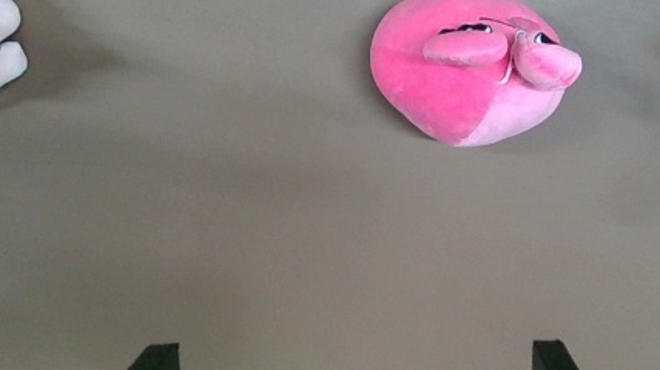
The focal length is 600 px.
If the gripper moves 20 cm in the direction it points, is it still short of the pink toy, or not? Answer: yes
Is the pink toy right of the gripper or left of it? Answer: right
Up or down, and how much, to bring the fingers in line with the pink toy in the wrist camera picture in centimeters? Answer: up: 7.7 cm
